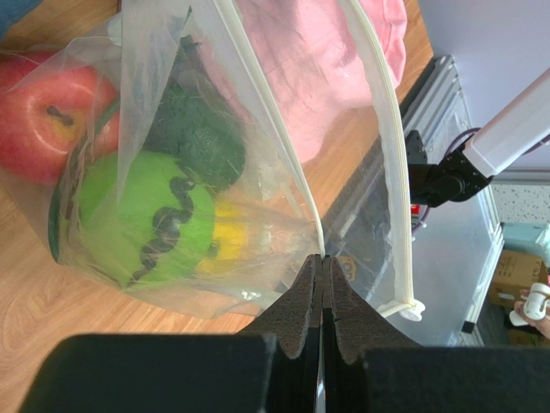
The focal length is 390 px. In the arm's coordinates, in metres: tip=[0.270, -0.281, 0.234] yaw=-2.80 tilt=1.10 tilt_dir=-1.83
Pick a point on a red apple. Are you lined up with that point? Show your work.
Red apple: at (31, 119)
Where the gripper would land if lowered straight down: (110, 229)
Gap right in the image ≈ -0.061 m
Gap up in the image ≈ 0.067 m
Image right, in the arm's axes = (cos(yaw), sin(yaw)) = (cos(-2.80), sin(-2.80)) = (-0.942, -0.335)
Image up, in the arm's axes = (-sin(yaw), cos(yaw)) = (0.335, -0.942)
Move = gap right · image right + gap up · image up = -0.061 · (-0.942, -0.335) + 0.067 · (0.335, -0.942) = (0.080, -0.043) m
Target = tip + move = (0.270, -0.281) + (0.080, -0.043) = (0.350, -0.324) m
Length of the move = √(0.080² + (-0.043)²) = 0.091 m
Lined up (within 0.02 m)? 0.091 ≥ 0.02, so no
